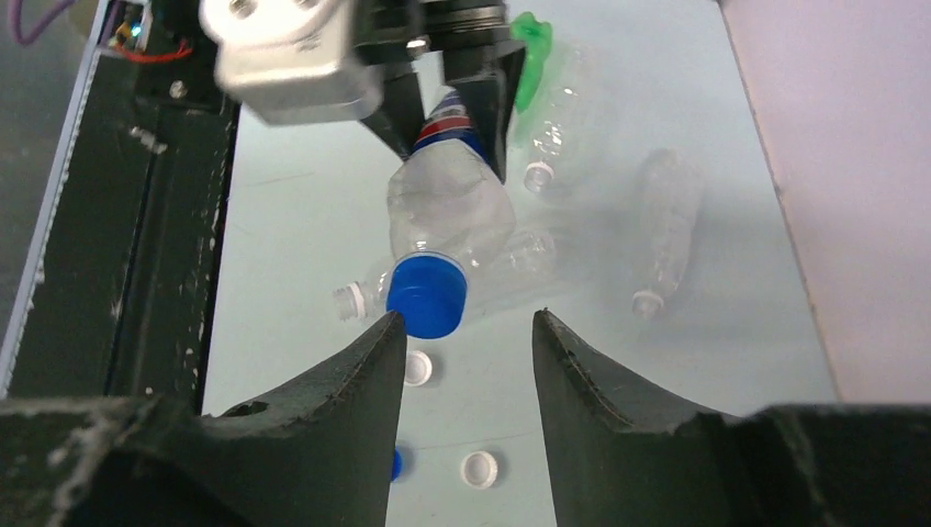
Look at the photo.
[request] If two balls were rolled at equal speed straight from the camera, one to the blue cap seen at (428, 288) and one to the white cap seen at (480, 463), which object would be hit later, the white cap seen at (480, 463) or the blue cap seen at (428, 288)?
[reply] the white cap
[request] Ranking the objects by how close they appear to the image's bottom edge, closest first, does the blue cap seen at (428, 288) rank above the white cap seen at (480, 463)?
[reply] no
